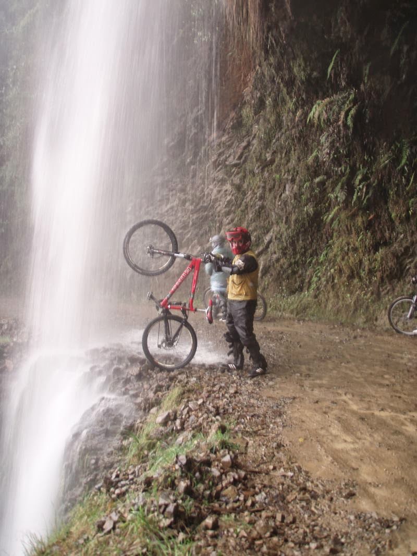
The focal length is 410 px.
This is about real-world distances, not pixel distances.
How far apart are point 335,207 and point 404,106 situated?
2.54m

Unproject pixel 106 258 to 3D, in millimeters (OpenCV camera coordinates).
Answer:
(-3784, -736, 15125)

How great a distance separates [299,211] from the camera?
10.5m

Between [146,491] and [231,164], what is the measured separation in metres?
10.8

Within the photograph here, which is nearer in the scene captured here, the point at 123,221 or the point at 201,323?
the point at 201,323

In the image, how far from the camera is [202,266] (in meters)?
12.5

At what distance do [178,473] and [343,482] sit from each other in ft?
4.24

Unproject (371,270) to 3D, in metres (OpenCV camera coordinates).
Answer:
(3.61, -0.16, 9.03)

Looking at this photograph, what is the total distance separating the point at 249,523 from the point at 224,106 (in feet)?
42.0

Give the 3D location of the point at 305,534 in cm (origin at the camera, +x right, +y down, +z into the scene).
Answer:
(63, 167, 264)

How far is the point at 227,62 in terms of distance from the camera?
43.2ft

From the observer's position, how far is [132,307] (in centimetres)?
1274

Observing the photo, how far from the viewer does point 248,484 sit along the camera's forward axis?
3164 mm

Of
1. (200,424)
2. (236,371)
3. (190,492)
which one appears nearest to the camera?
(190,492)

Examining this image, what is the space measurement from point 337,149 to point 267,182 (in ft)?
7.84

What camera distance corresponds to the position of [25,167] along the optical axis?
722 inches

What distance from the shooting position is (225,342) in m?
7.82

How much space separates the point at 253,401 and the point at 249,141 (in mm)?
9490

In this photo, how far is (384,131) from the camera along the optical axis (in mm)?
8977

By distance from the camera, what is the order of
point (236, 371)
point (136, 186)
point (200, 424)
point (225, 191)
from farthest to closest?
point (136, 186) → point (225, 191) → point (236, 371) → point (200, 424)

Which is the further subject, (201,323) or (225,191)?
(225,191)

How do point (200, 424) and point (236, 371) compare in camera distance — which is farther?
point (236, 371)

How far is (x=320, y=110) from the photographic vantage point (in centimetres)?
955
